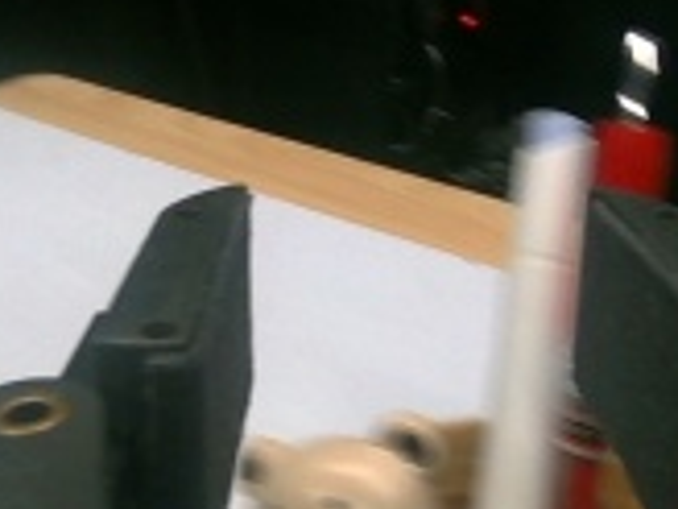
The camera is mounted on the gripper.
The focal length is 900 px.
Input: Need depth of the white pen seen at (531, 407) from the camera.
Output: Looks like 16 centimetres.
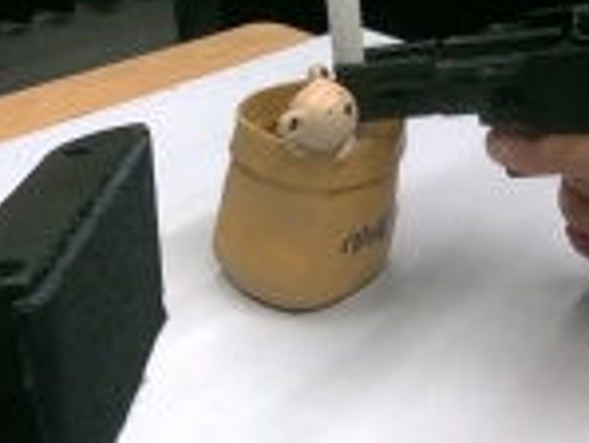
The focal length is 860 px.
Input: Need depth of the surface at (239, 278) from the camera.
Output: Looks like 38 centimetres.
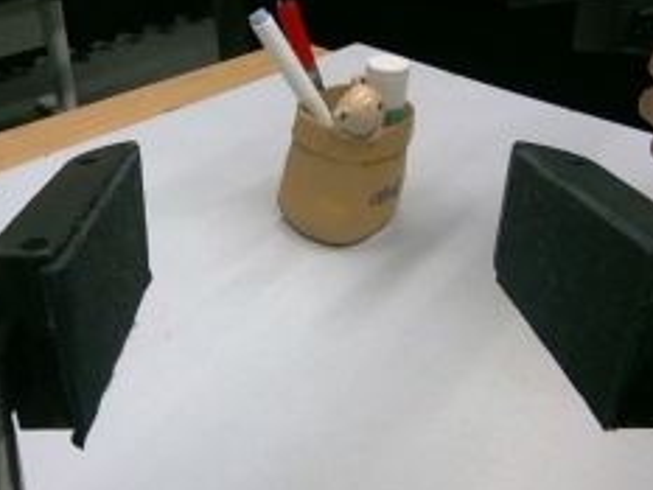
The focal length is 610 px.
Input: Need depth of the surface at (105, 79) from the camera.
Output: Looks like 217 centimetres.
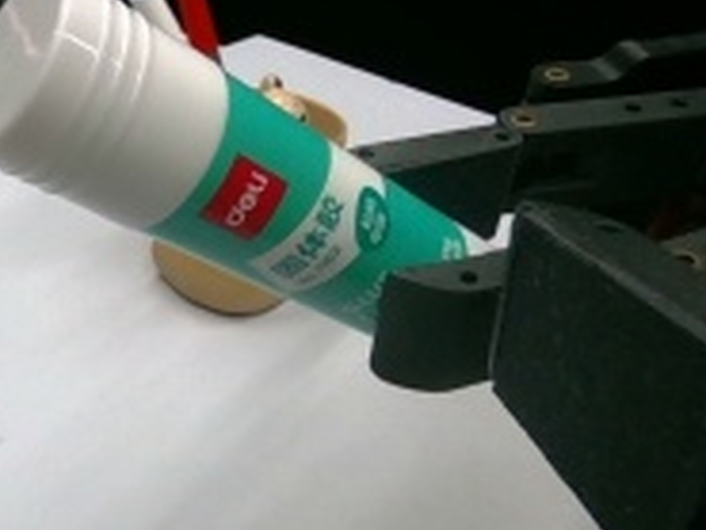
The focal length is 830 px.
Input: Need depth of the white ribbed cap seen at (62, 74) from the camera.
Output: Looks like 9 centimetres.
